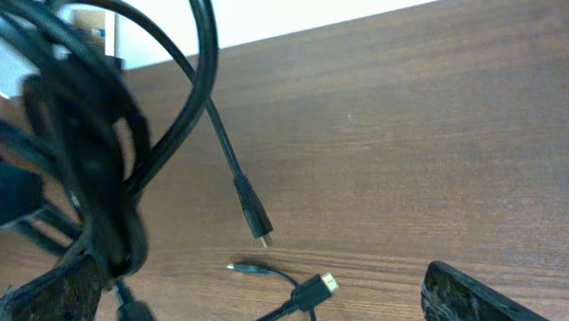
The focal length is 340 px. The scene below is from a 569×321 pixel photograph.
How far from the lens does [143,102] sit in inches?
26.17

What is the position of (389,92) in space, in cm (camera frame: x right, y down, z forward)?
(14.5, -9.4, 48.3)

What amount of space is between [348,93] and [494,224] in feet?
0.81

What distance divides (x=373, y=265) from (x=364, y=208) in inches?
2.64

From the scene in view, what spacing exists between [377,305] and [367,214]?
100mm

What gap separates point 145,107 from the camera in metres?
0.65

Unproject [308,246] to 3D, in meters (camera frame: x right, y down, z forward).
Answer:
(0.028, 0.103, 0.420)

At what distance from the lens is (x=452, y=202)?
1.280ft

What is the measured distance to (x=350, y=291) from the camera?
0.38 metres

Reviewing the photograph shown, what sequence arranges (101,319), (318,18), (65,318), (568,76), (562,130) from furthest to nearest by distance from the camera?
(318,18)
(101,319)
(568,76)
(562,130)
(65,318)

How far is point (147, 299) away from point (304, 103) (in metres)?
0.36

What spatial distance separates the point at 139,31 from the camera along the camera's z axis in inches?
25.04

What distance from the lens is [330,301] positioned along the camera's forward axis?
383mm

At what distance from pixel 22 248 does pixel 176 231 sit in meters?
0.33

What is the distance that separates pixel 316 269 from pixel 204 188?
0.21 meters

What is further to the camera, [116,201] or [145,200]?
[145,200]

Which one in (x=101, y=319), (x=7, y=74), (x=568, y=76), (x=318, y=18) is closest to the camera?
(x=568, y=76)

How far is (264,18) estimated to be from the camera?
58.9cm

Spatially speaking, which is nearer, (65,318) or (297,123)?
(65,318)

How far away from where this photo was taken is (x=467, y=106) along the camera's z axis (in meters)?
0.44

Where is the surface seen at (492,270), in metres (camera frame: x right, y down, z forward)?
(0.204, 0.108, 0.349)

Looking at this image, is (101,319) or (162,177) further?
(162,177)

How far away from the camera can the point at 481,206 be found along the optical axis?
37.9 centimetres
